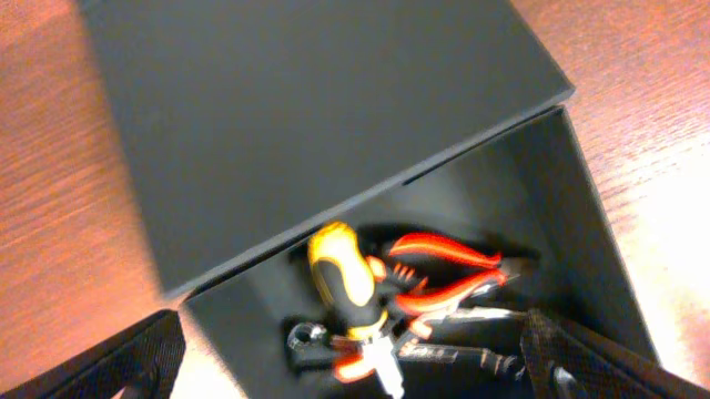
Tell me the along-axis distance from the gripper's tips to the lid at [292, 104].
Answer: 101 millimetres.
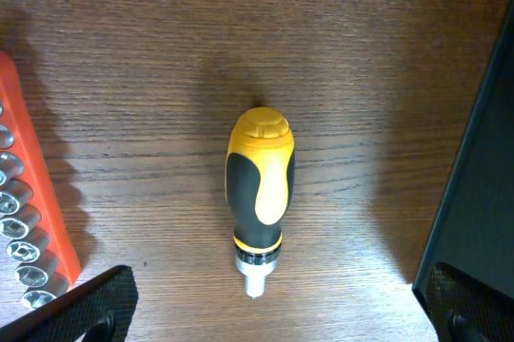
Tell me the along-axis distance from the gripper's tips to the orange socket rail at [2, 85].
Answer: 44 millimetres.
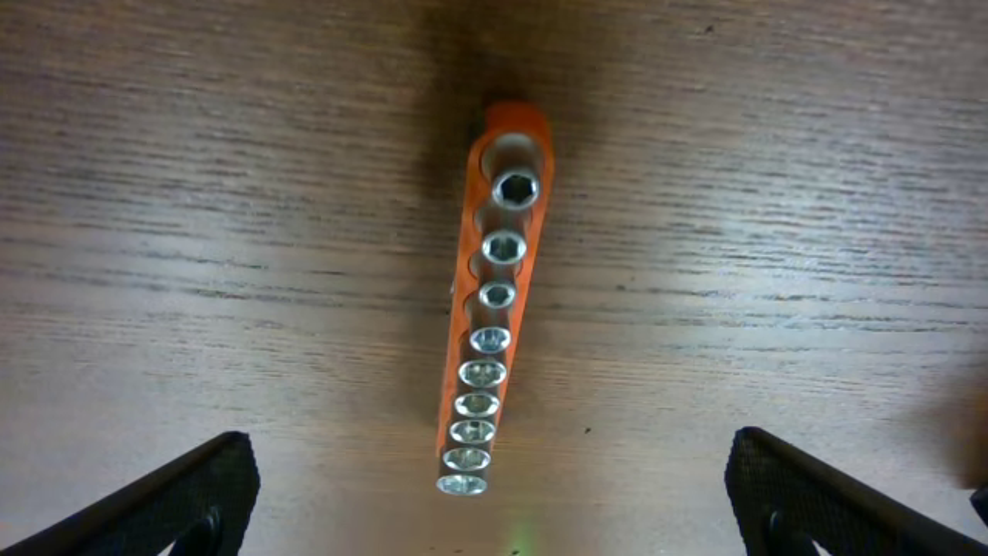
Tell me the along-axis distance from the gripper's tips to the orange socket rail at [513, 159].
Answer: 15 millimetres.
